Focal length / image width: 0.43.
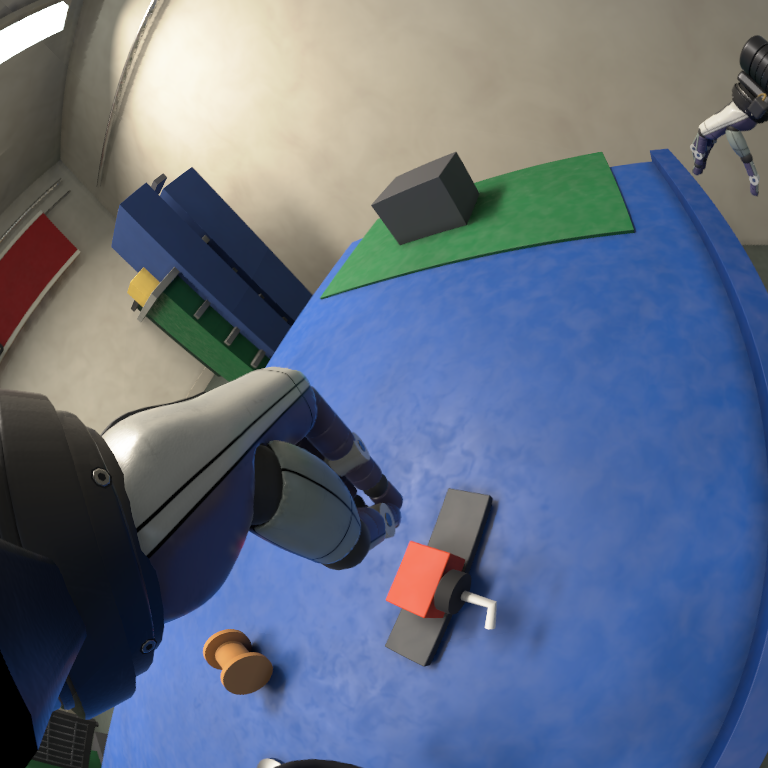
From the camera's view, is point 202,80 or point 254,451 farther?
point 202,80

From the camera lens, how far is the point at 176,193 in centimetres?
157.7

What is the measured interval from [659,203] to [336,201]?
2.118m

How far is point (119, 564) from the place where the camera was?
3.3 cm

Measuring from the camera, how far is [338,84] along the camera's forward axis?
134.2cm

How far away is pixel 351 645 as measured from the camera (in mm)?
401

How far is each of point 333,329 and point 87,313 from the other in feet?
14.286

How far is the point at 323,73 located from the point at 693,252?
2.013 m

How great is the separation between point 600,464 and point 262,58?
8.250 ft

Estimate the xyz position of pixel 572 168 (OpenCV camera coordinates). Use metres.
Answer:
(0.645, -0.737, 0.833)

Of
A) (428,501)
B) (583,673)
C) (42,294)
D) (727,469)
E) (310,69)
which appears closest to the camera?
(583,673)

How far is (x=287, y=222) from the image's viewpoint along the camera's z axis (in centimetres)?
249.9

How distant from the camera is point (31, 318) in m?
2.423

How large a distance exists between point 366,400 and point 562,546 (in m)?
0.506

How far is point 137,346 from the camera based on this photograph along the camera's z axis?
3.668m

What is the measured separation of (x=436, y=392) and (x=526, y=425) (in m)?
0.200

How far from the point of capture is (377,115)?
1475 millimetres

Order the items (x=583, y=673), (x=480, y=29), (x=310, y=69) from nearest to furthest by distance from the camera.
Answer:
(x=583, y=673)
(x=480, y=29)
(x=310, y=69)

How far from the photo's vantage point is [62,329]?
9.187 ft

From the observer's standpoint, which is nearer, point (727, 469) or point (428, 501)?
point (727, 469)

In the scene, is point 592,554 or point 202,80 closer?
point 592,554

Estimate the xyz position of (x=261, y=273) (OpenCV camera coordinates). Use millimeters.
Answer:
(-854, -770, 2109)

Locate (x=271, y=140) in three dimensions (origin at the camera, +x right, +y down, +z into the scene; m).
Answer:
(-0.799, -1.728, 1.806)
